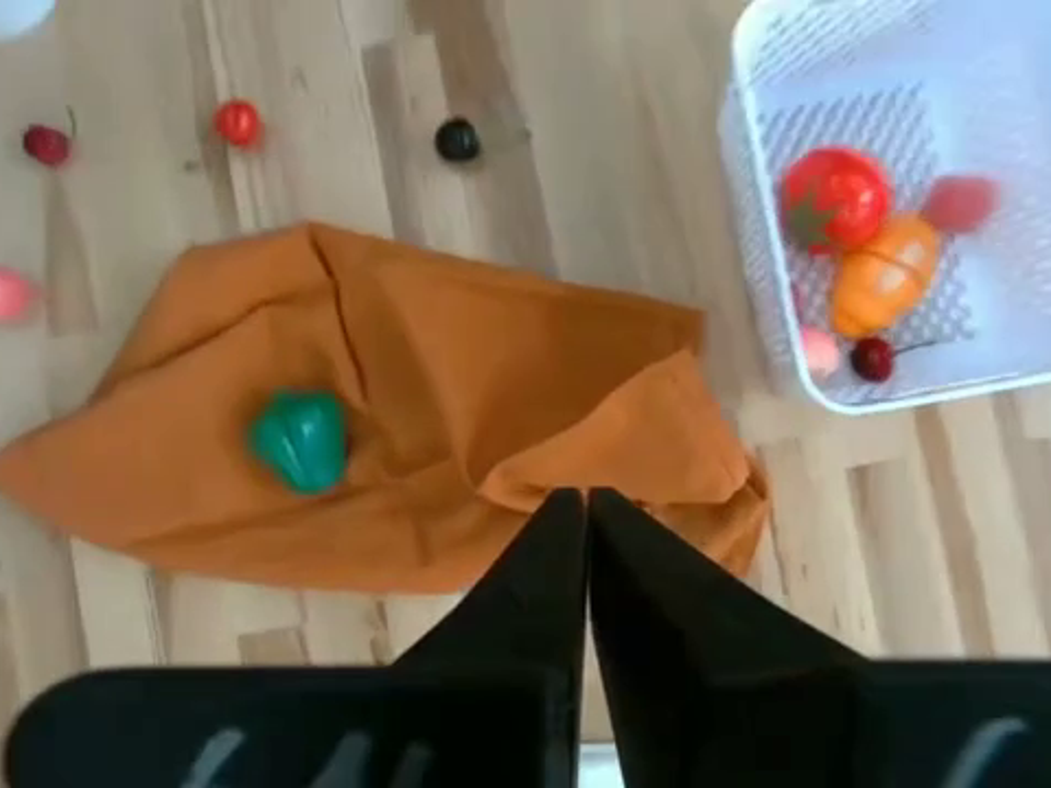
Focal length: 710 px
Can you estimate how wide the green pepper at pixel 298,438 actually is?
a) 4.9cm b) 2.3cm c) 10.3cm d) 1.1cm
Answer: a
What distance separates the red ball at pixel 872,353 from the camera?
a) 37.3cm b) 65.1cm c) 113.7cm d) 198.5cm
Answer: a
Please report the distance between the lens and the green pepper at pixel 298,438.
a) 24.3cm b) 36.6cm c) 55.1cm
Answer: b
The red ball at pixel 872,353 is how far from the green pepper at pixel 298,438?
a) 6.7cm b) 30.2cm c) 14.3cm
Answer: b
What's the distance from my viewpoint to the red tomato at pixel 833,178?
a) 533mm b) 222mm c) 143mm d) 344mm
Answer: d
